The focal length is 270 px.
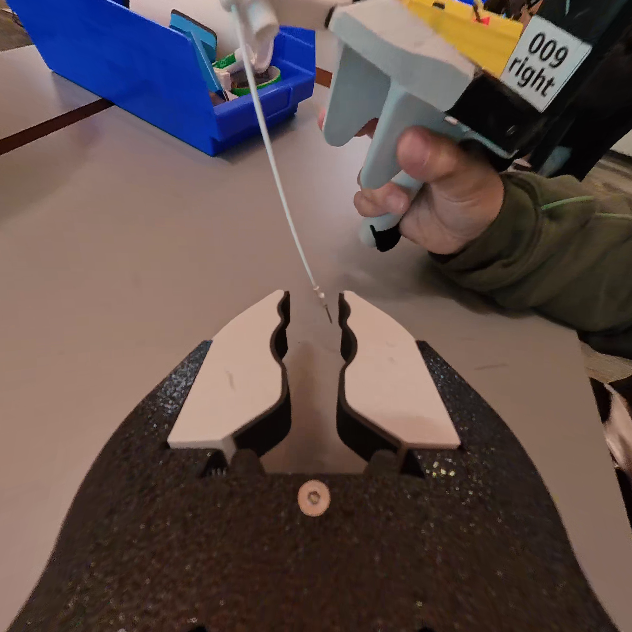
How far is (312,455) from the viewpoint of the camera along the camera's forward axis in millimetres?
166

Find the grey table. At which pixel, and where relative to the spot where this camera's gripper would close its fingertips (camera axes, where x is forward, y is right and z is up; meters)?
(137, 239), offset (0.085, -0.153, 0.055)

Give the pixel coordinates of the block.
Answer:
(263,27)

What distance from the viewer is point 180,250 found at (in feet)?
0.755

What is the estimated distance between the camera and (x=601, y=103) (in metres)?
0.638

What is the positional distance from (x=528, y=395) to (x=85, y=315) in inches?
13.50

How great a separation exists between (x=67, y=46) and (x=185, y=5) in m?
0.143

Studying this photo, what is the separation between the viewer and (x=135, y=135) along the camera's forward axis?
304 millimetres

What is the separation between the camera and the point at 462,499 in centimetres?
5.2

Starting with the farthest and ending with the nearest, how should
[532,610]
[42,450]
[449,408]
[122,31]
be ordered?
[122,31] → [42,450] → [449,408] → [532,610]

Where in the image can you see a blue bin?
[164,78]

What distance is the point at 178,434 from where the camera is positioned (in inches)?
2.50

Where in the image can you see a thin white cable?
(273, 164)

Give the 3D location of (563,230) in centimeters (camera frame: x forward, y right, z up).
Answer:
(22.2, 20.7, 7.2)

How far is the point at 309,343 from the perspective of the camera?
206 millimetres

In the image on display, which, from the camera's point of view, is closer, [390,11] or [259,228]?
[390,11]

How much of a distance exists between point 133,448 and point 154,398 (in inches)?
0.55

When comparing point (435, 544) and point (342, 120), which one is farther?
point (342, 120)

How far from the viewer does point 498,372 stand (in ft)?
0.736

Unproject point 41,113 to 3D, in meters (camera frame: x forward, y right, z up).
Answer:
(0.293, -0.303, 0.224)

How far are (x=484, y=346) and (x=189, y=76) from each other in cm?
36.2
